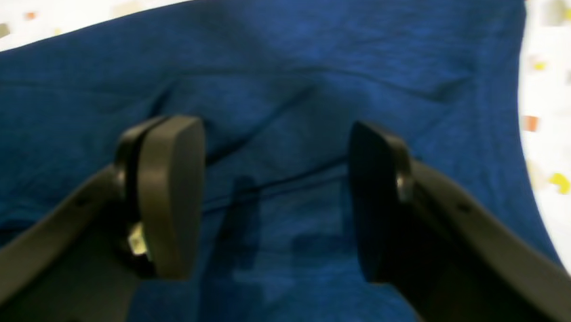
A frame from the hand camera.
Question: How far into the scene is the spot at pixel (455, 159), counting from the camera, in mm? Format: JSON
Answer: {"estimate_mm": 186}

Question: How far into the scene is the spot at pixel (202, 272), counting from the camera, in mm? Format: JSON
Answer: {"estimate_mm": 195}

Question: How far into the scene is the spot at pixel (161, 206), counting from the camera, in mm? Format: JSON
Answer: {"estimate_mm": 82}

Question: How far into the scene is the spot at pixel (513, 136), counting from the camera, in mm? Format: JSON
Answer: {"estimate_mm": 189}

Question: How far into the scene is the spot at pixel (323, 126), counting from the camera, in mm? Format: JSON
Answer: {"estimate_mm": 186}

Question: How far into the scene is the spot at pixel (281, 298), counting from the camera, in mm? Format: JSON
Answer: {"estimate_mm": 195}

